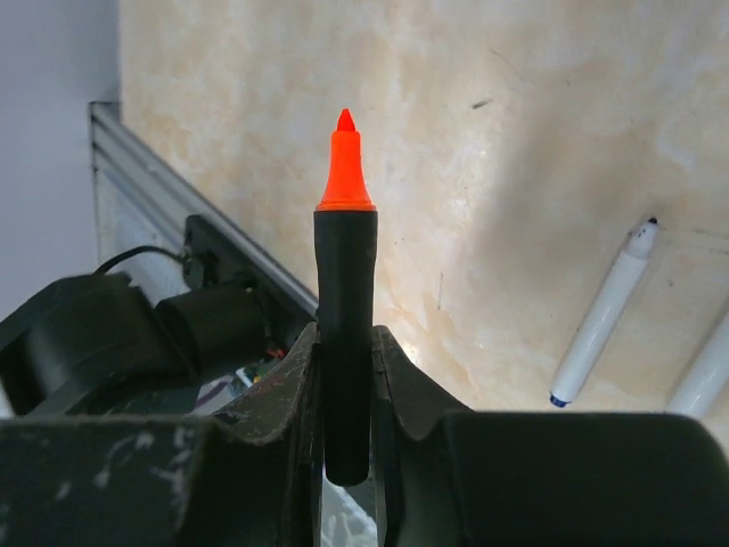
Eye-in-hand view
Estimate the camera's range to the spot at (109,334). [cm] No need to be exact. 23 cm.
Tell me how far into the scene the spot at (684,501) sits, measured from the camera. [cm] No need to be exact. 3 cm.
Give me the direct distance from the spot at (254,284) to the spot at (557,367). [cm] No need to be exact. 21 cm.
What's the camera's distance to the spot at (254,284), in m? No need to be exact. 0.32 m.
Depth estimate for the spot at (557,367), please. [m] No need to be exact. 0.19 m.
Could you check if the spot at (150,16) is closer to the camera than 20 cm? No.
